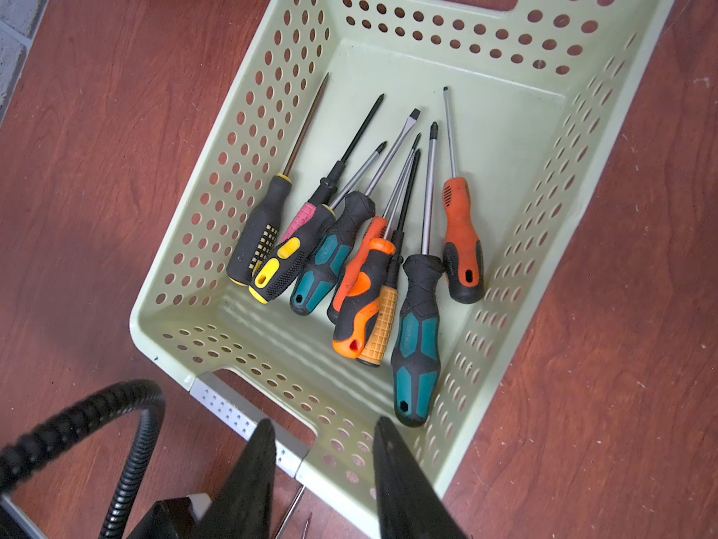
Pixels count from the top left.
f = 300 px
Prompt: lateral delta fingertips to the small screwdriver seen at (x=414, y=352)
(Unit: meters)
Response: right by 0.055

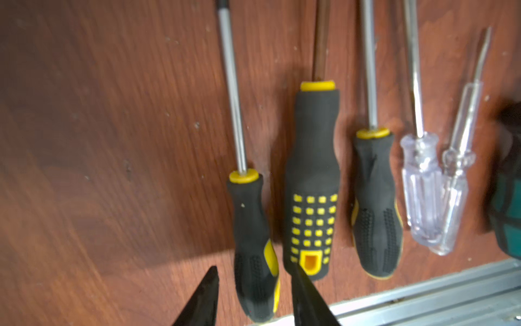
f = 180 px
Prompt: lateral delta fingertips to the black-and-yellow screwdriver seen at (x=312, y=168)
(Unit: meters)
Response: right by 0.024

